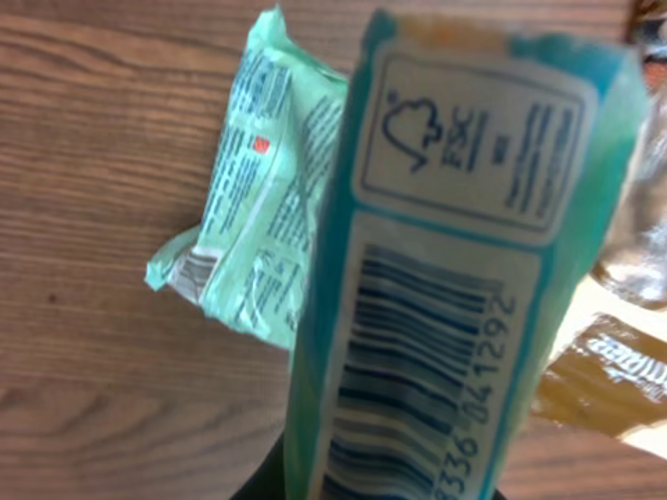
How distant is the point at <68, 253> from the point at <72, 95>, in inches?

2.7 inches

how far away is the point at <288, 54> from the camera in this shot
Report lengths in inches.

6.3 inches

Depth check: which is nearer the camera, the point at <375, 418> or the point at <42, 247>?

the point at <375, 418>

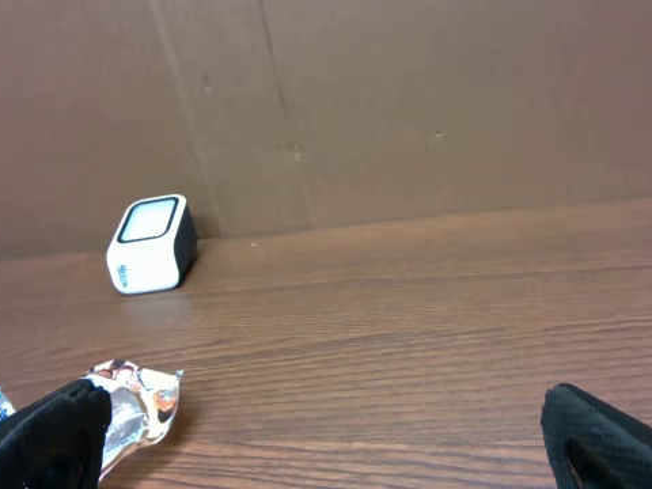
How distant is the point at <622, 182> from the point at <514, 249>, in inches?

7.4 inches

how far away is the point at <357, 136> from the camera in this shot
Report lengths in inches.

22.9 inches

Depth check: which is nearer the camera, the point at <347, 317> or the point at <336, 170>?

the point at <347, 317>

